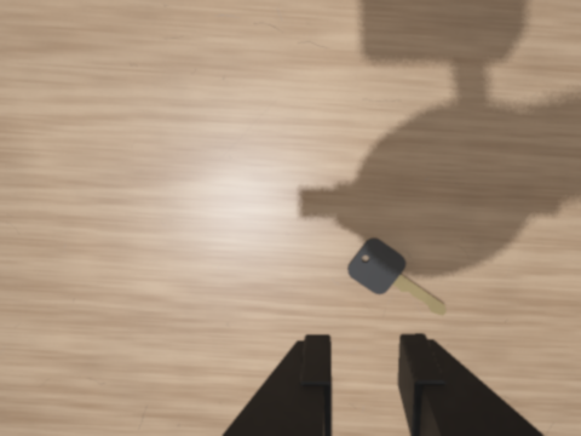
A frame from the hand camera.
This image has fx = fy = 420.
Q1. point x=375, y=107 further than 50 centimetres from cam
A1. No

Q2. From point x=375, y=107, how far is point x=251, y=170?
A2. 6.9 centimetres

Q3. how far is point x=518, y=109 from the key at x=387, y=273 in real life
A3. 10.4 centimetres

Q4. What's the as-the-crow-flies distance from point x=266, y=207 to point x=205, y=104?
A4. 5.8 centimetres

